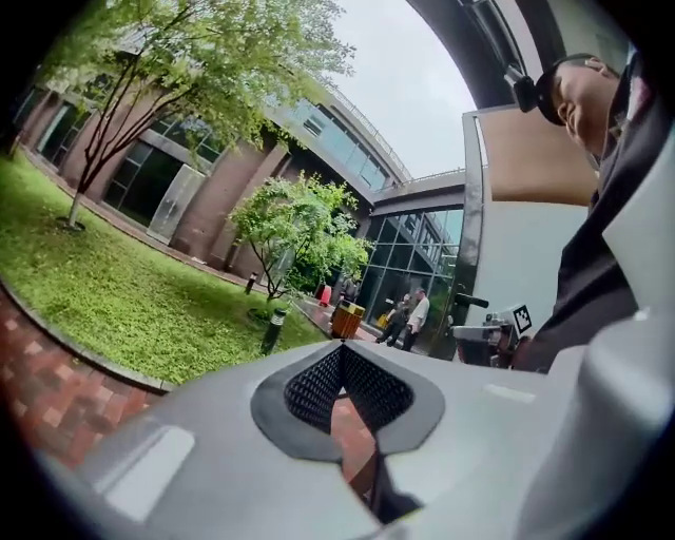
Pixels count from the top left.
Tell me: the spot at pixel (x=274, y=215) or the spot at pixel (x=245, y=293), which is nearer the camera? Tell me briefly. That would be the spot at pixel (x=274, y=215).
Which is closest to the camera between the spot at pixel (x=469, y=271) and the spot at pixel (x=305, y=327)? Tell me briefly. The spot at pixel (x=469, y=271) is in front.
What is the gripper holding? Nothing.
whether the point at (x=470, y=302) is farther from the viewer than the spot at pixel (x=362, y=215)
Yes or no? no
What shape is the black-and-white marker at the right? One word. Square
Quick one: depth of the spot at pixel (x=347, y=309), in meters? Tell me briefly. The camera is 3.19 m from the spot at pixel (x=347, y=309).
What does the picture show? A fisheye view from a gripper shows an outdoor courtyard with grass, trees, a building with glass windows, and a person in a dark cap close by on the right.
